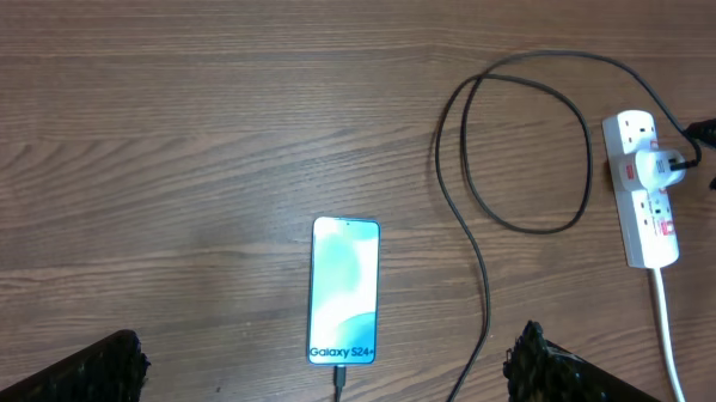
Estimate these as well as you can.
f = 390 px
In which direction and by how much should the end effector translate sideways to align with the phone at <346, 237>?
0.5 inches to the right, more or less.
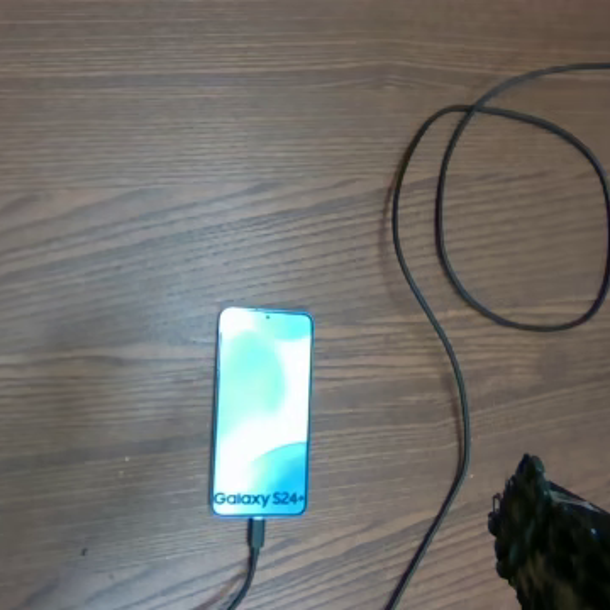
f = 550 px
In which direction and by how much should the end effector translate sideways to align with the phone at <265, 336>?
0.5 inches to the right, more or less.
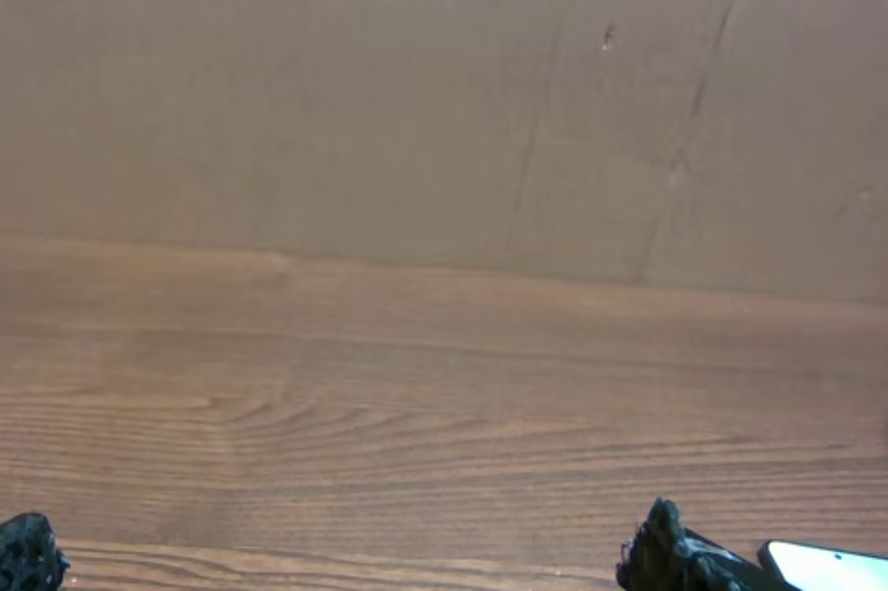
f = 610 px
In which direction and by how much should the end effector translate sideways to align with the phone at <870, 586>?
10.2 inches to the right, more or less.
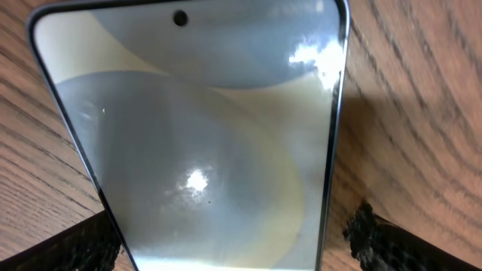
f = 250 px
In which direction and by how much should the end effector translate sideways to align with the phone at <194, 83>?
0.5 inches to the left, more or less.
